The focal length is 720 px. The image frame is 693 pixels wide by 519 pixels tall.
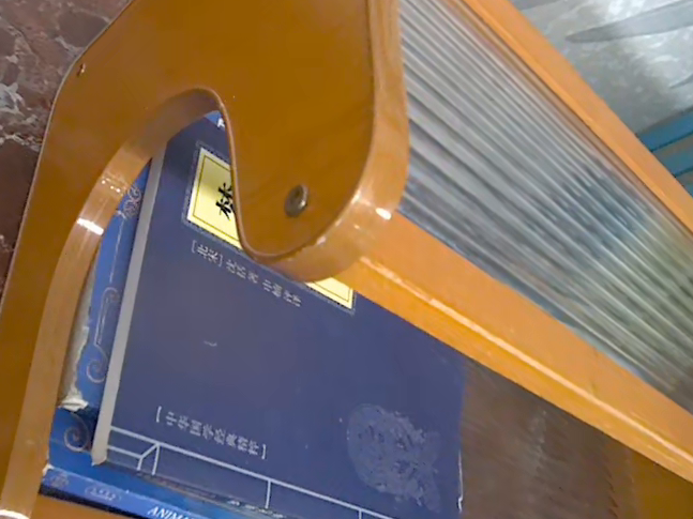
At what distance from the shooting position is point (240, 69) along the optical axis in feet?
0.562

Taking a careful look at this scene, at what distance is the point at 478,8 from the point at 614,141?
98mm

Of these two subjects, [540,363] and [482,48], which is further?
[482,48]

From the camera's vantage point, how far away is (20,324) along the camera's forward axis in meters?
0.211

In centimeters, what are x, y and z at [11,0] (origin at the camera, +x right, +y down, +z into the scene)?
(-14.7, -10.7, 29.5)

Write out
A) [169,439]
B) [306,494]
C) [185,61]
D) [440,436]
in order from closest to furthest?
[185,61], [169,439], [306,494], [440,436]

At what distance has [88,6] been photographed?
32.8 cm

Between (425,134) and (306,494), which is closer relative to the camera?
(425,134)

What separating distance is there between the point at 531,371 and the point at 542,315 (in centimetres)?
2.0

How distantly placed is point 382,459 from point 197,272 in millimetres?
113

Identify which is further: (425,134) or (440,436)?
(440,436)

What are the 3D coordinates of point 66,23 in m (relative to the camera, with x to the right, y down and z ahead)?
(-0.130, -0.103, 0.315)

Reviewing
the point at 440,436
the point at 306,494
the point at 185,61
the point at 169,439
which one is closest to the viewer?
the point at 185,61

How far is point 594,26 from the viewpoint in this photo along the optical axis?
0.594m

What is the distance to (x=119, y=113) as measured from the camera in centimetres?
20.9

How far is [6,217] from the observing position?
0.260 metres

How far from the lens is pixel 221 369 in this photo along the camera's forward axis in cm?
25.4

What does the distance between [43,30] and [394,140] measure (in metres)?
0.230

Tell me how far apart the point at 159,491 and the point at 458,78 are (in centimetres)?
15.6

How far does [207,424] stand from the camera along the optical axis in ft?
0.801

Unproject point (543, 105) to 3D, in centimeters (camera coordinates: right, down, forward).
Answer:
(7.0, -5.4, 27.3)

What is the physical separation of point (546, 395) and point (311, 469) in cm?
10.9

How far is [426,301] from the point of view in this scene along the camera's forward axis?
6.34 inches
